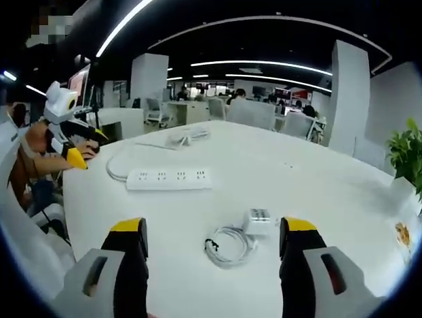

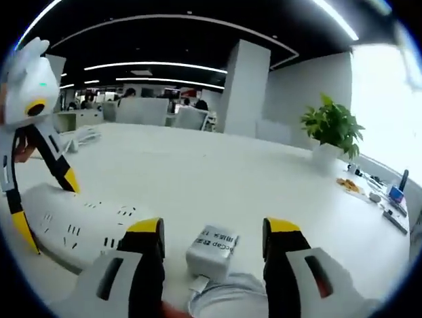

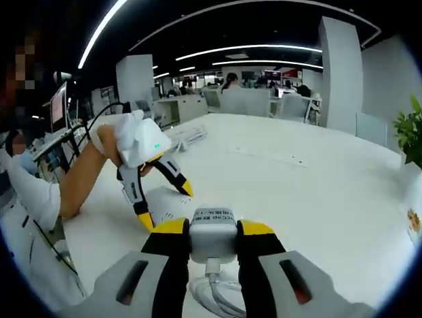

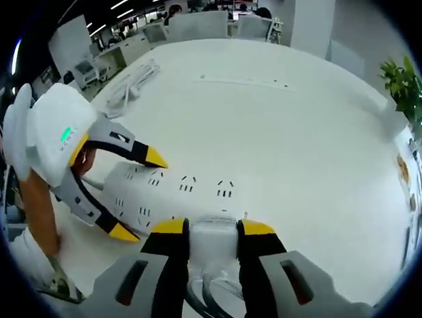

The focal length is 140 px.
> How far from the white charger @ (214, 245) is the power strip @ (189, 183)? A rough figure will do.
93mm
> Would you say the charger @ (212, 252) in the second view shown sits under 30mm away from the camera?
no
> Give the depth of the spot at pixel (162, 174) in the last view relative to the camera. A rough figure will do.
179mm
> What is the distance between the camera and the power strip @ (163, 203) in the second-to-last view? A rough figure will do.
259mm
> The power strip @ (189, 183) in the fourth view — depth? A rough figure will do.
167mm
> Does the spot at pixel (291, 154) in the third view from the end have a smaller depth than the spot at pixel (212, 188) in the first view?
no
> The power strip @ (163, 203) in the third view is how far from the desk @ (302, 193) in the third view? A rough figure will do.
307mm
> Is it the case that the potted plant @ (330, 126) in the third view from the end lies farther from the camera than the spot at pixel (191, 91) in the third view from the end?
no
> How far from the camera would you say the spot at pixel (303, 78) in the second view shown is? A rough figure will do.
2069mm
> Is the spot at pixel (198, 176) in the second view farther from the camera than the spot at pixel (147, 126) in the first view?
no
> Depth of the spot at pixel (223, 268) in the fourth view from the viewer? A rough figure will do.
79mm
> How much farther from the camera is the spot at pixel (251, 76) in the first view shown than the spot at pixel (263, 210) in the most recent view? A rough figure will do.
4286mm
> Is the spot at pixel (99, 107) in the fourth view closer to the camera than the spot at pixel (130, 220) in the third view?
no
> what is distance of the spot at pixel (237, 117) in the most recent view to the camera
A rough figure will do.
253mm
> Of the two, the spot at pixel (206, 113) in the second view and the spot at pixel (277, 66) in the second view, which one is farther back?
the spot at pixel (277, 66) in the second view
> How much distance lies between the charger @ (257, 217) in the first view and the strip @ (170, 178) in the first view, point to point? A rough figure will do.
202mm
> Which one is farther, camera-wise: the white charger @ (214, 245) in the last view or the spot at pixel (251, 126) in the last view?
the spot at pixel (251, 126) in the last view
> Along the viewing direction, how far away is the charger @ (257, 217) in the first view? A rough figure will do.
199mm
